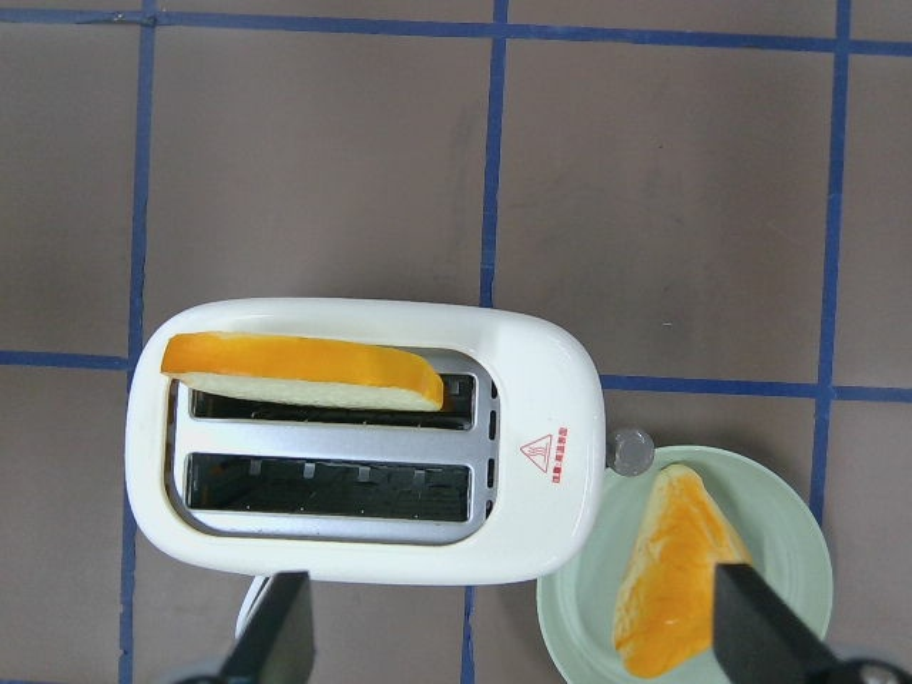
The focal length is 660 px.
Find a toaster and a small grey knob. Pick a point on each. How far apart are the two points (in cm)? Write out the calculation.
Toaster: pixel (476, 490), depth ≈ 30.3 cm
Small grey knob: pixel (631, 449), depth ≈ 32.4 cm
Gap across the image ≈ 7.8 cm
Depth gap = 32.4 − 30.3 = 2.1 cm
Total distance = √(gap across the image² + depth gap²) = √(7.8² + 2.1²) = 8.1 cm
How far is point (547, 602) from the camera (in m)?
0.456
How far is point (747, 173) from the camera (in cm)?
46.0
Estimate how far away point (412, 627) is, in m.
0.471
